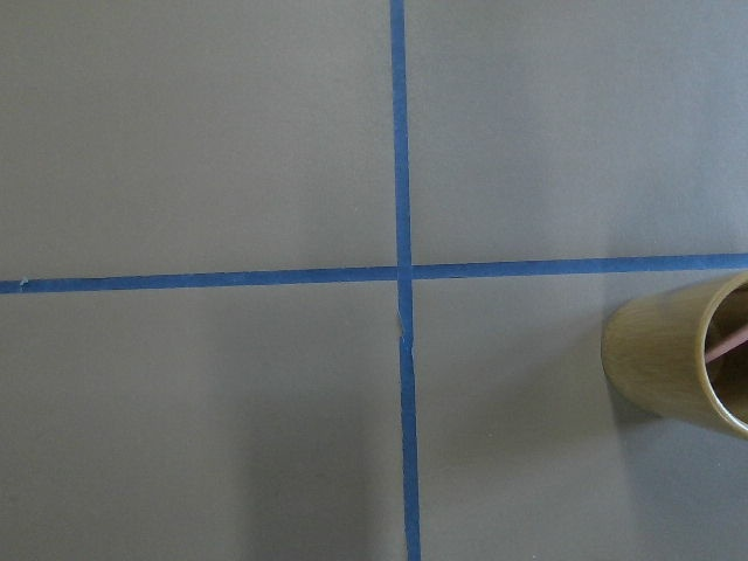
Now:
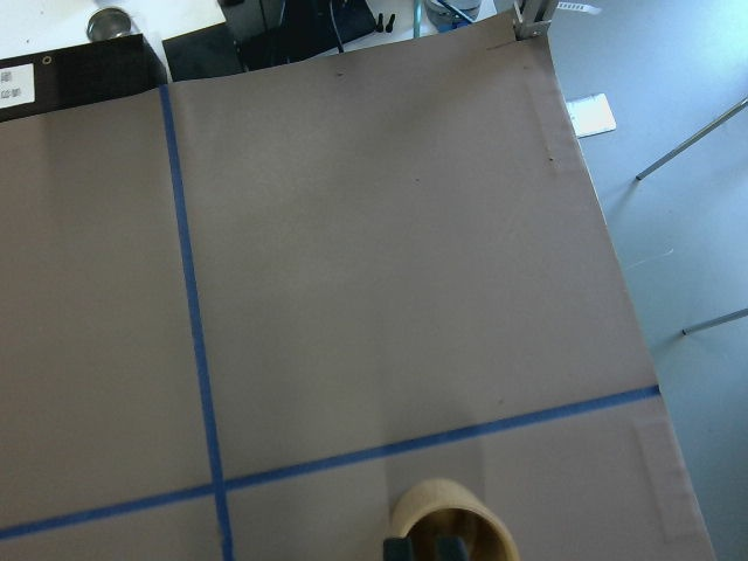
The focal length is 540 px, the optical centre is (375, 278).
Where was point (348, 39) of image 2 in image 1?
out of view
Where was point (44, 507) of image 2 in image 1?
[195, 259]
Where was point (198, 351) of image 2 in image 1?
[396, 107]
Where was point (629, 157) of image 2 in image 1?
out of view
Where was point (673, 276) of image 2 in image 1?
out of view
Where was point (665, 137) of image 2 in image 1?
out of view
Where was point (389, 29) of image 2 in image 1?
out of view
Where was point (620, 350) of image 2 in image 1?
out of view
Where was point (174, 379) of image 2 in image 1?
[364, 136]
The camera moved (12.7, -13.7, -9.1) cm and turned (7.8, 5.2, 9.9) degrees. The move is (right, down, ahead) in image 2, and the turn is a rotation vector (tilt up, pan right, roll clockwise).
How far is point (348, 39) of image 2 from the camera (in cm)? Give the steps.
Same point in image 1: out of view, so can't triangulate
Depth by eye ≈ 68.0 cm
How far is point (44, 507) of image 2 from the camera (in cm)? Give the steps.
Same point in image 1: (195, 259)
Lens distortion: small
Corrected for the turn = (195, 259) rotated by (-7.8, -5.2, -9.9) degrees = (143, 370)
Parallax in y = 370 - 507 = -137 px
Pixels from centre = 370 - 278 = 92 px
Depth = (focal length × move down - pixels from centre × move ahead) / parallax = (540 × (-13.7) - 92 × (-9.1)) / (-137) = (-7398 - (-837.2)) / (-137) = -6560.8 / (-137) = 47.9 cm
